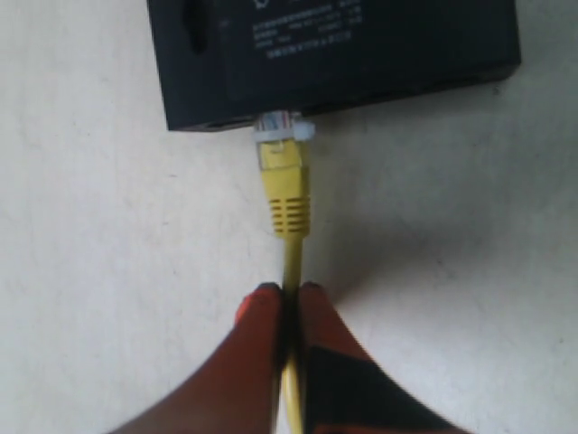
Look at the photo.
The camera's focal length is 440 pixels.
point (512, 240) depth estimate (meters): 0.109
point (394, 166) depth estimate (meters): 0.117
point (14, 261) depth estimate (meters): 0.174
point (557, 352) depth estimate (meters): 0.109
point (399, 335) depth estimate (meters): 0.122
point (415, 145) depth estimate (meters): 0.114
